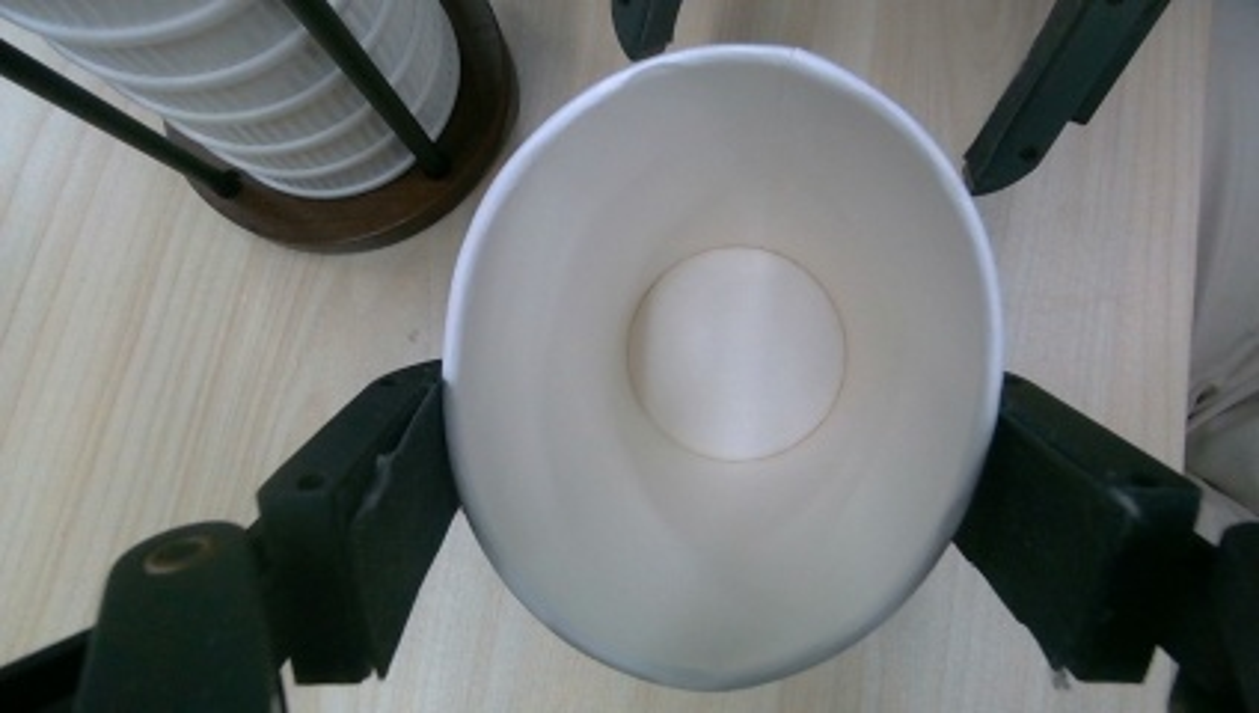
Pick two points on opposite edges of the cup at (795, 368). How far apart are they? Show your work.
Real size ≈ 6.9 cm
Opposite edges: (443, 368), (999, 368)
Size in the image = 999 − 443 = 556 px
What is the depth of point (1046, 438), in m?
0.07
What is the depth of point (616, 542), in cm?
9.4
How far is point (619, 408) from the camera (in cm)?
12.0
